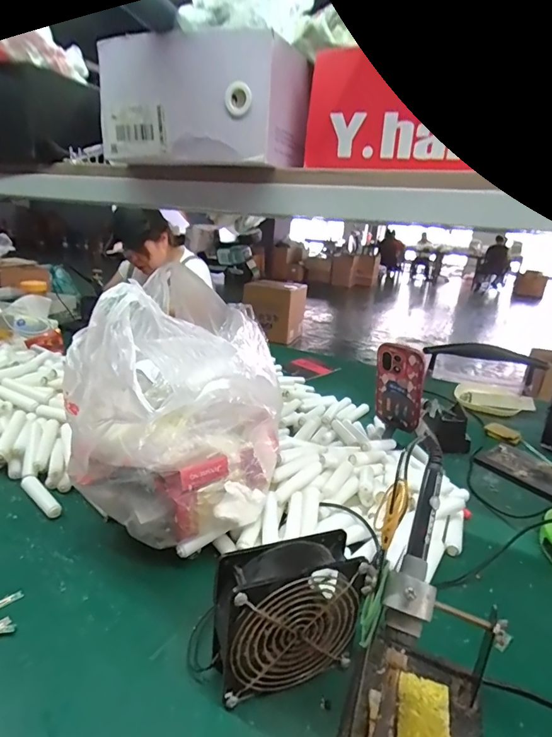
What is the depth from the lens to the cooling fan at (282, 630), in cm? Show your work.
Edges: (343, 531), (226, 707)
Physical size parallel to the image plane ≈ 18.1 cm
Apparent size = √((343 − 226)² + (707 − 531)²) = 211 px
Focal length ≈ 420 px
Depth = focal length × physical size ÷ apparent size = 420 × 18.1 ÷ 211 = 36.0 cm
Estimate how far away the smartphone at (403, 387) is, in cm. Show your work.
Edges: (403, 345), (393, 430)
Physical size parallel to the image plane ≈ 15.0 cm
Apparent size = √((403 − 393)² + (430 − 345)²) = 86 px
Depth = focal length × physical size ÷ apparent size = 420 × 15.0 ÷ 86 = 73.3 cm
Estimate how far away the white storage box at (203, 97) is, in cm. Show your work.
Edges: (99, 97), (309, 97)
Physical size parallel to the image plane ≈ 20.8 cm
Apparent size = 309 − 99 = 210 px
Depth = focal length × physical size ÷ apparent size = 420 × 20.8 ÷ 210 = 41.6 cm
